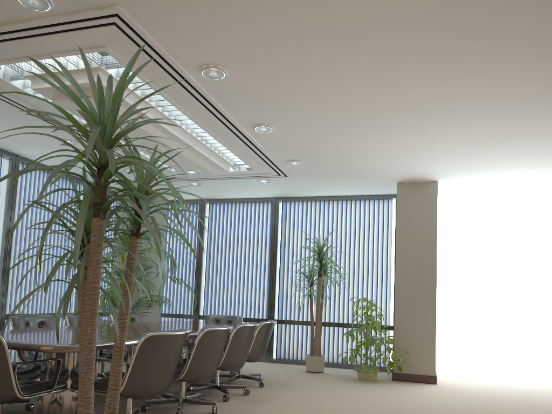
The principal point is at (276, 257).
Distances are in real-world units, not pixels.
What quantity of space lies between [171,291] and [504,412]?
632 cm

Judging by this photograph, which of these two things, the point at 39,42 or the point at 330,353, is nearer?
the point at 39,42

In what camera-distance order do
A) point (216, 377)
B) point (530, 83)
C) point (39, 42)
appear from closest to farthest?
point (39, 42) < point (530, 83) < point (216, 377)

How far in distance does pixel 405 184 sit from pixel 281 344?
11.8 feet

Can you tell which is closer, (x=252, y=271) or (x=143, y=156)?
(x=143, y=156)

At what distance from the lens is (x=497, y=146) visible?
5586 millimetres

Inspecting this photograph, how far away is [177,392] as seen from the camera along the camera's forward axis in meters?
5.64

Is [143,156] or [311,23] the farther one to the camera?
[143,156]

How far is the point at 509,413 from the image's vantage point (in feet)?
17.1

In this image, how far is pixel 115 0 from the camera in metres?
3.10

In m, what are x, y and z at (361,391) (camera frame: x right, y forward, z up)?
(1.11, 6.20, -1.74)

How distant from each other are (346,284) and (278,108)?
4.38 meters

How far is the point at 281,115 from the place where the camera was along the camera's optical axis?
16.1ft

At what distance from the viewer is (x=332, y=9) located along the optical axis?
3.11 meters

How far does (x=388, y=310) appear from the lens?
819 centimetres

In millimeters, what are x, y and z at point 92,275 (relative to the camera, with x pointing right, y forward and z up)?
(-664, 1719, -66)

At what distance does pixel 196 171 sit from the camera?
648 cm

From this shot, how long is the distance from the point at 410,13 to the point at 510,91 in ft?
5.19

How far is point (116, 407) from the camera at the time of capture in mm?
1856

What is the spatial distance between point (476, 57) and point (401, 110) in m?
1.08

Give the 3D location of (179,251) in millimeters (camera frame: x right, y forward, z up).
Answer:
(-1945, 9553, 123)

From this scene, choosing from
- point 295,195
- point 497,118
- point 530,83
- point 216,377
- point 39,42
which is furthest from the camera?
point 295,195

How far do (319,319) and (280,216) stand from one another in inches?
86.4
